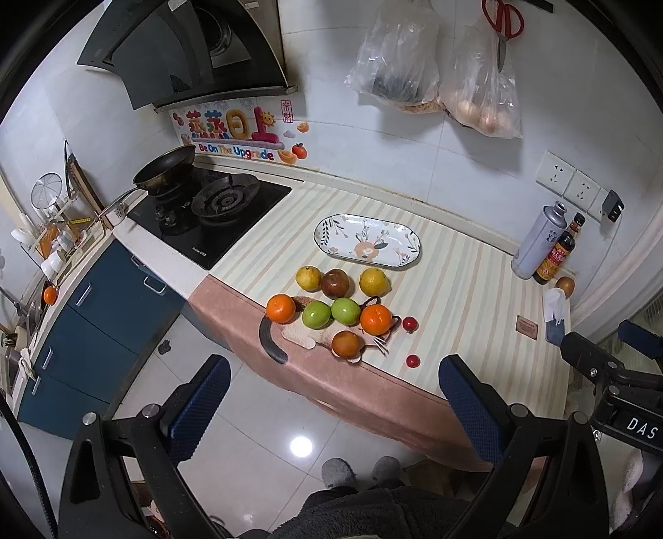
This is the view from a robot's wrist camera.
viewer distance to the spot at (418, 268): 618 millimetres
viewer distance to the spot at (412, 238): 649 millimetres
viewer distance to the spot at (500, 270): 601 millimetres
viewer distance to the spot at (244, 244): 698 millimetres
